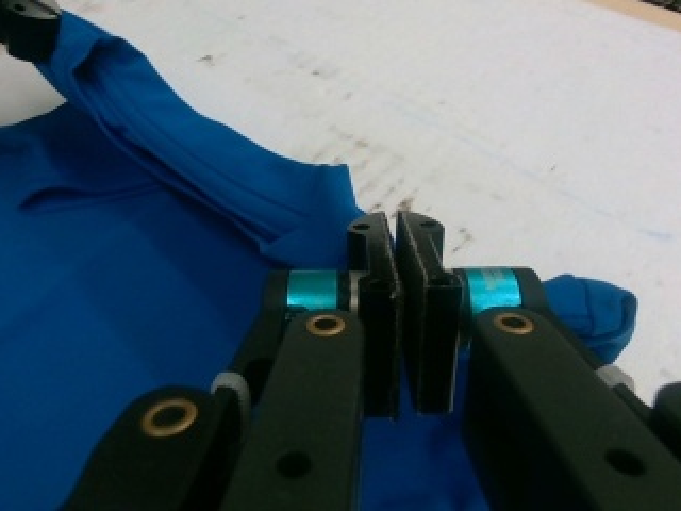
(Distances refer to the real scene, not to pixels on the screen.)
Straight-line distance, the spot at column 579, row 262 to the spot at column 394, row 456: 0.126 m.
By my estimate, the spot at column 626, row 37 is 0.321 m from the camera.
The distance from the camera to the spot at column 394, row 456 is 0.133 m.
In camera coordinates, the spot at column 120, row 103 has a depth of 0.182 m.
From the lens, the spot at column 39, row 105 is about 0.278 m away.
